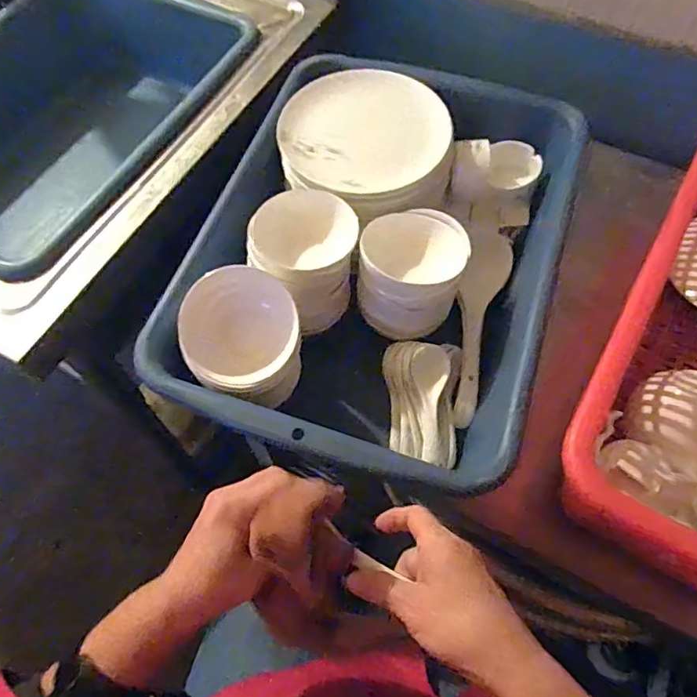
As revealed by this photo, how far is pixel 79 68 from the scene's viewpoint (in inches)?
35.20

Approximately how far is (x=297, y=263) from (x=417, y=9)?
47.2cm

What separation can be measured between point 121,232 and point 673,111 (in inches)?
28.77

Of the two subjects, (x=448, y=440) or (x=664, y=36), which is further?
(x=664, y=36)

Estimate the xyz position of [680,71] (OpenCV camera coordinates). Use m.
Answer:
(0.426, -0.357, 0.726)

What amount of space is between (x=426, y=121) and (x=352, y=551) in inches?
20.08

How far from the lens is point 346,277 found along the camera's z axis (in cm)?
62.7

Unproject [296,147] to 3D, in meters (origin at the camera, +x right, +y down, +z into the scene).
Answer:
(-0.064, -0.238, 0.638)

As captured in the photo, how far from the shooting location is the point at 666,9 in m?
0.706

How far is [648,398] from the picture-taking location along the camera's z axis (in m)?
0.591

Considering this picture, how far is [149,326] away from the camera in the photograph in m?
0.537

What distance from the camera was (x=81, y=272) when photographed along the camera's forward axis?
586 millimetres

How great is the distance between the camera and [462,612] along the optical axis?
332mm

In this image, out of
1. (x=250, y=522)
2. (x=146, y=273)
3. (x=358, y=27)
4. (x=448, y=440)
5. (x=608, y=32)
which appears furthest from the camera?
(x=358, y=27)

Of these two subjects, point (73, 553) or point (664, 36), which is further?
point (73, 553)

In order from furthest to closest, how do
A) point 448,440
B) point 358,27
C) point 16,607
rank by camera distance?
point 16,607
point 358,27
point 448,440

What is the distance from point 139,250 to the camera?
640mm

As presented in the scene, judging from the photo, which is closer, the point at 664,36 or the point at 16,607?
the point at 664,36

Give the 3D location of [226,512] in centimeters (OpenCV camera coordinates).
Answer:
(-8.5, 11.3, 36.0)

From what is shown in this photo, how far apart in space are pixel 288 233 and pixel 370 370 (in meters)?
0.189

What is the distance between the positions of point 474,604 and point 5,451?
1.447m

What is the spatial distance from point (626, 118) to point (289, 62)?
47.6 cm

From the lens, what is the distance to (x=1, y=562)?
4.509 feet
